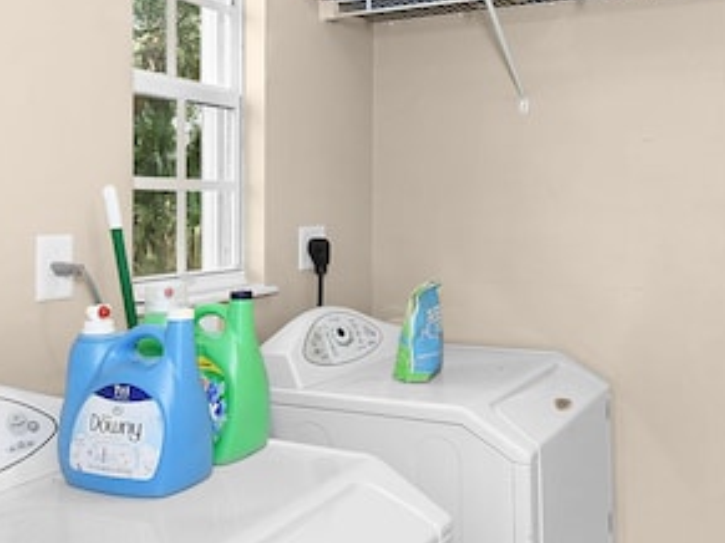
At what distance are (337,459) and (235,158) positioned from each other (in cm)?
120

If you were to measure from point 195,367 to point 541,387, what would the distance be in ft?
3.58

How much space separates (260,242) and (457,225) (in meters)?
0.70

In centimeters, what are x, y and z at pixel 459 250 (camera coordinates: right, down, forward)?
(34, -8, 268)

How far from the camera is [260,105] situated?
235 centimetres

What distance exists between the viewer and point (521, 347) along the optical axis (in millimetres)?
2591

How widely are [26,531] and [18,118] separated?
85cm

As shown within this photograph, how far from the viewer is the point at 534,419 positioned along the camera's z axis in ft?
6.26

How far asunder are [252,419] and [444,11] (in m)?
1.67

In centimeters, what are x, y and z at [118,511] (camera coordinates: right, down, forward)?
(-36, 36, 126)

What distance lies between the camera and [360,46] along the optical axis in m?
2.75

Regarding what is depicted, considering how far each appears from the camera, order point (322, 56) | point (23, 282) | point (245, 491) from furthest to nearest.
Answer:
point (322, 56) > point (23, 282) > point (245, 491)

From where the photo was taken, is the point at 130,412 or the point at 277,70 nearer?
the point at 130,412

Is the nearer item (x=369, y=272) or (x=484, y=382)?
(x=484, y=382)

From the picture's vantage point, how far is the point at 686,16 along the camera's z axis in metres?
2.28

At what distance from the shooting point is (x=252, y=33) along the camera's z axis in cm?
235

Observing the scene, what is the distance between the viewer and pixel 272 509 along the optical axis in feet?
4.02

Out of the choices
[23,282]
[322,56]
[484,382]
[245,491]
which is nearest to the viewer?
[245,491]

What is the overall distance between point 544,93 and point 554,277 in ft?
1.98

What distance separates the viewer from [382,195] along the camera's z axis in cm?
283

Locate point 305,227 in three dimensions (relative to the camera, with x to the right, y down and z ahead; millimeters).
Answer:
(-172, -142, 2526)

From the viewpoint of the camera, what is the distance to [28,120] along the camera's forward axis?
1688mm
